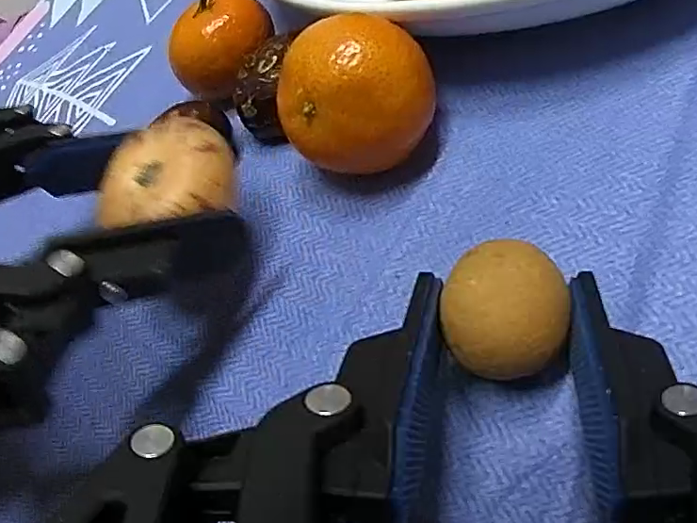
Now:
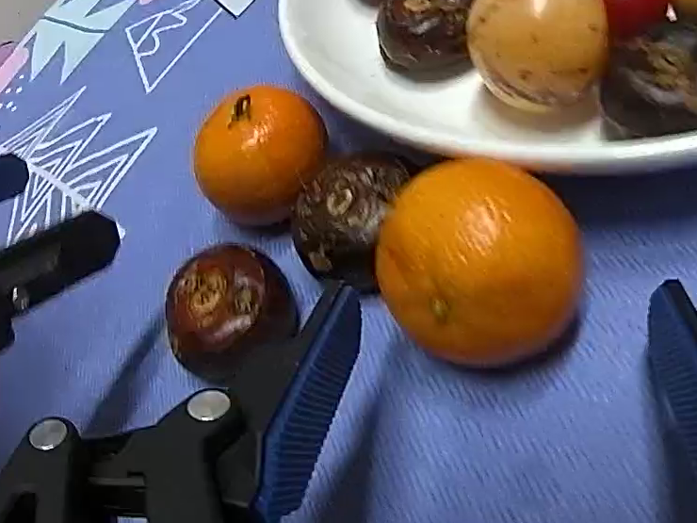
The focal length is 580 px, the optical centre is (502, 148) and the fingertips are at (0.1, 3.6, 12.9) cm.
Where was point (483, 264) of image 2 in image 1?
[337, 70]
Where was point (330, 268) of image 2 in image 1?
[255, 113]
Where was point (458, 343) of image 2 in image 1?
[322, 140]
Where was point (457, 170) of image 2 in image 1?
[336, 17]
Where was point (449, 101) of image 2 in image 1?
out of view
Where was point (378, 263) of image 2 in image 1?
[277, 91]
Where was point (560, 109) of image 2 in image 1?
out of view
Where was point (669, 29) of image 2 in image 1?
out of view
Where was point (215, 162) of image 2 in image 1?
[182, 44]
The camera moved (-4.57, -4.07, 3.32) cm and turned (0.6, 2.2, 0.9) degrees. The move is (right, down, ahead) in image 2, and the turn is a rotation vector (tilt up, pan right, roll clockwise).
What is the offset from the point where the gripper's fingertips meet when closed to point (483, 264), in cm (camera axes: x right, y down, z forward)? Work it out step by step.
Same point in image 1: (337, 70)
Lens distortion: small
Corrected for the turn = (337, 70) rotated by (-0.6, -2.2, -0.9) degrees = (312, 78)
Parallax in y = 78 - 264 = -186 px
Pixels from centre = 78 - 148 = -70 px
Depth = (focal length * move down - pixels from centre * move ahead) / parallax = (580 * (-4.07) - (-70) * 3.32) / (-186) = (-2360.6 - (-232.4)) / (-186) = -2128.2 / (-186) = 11.4 cm
Right of the camera = (x - centre x) * depth / focal length = (483 - 502) * 11.4 / 580 = -0.4 cm
Down from the camera = (y - centre y) * depth / focal length = (264 - 148) * 11.4 / 580 = 2.3 cm
From the fingertips = (right, down, depth) - fingertips = (-0.4, 2.3, 11.4) - (0.1, 3.6, 12.9) = (-0.5, -1.3, -1.5) cm
Would closing now pinch that exact spot? maybe
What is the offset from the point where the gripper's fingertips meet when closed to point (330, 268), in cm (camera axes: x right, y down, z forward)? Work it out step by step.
Same point in image 1: (255, 113)
Lens distortion: large, but it mostly cancels out here
Corrected for the turn = (255, 113) rotated by (-0.6, -2.2, -0.9) degrees = (228, 123)
Parallax in y = 123 - 268 = -145 px
Pixels from centre = 123 - 148 = -25 px
Depth = (focal length * move down - pixels from centre * move ahead) / parallax = (580 * (-4.07) - (-25) * 3.32) / (-145) = (-2360.6 - (-83)) / (-145) = -2277.6 / (-145) = 15.7 cm
Right of the camera: about -4.9 cm
Down from the camera: about 3.4 cm
From the fingertips = (right, down, depth) - fingertips = (-4.9, 3.4, 15.7) - (0.1, 3.6, 12.9) = (-5.0, -0.2, 2.8) cm
Would closing now pinch that exact spot? no
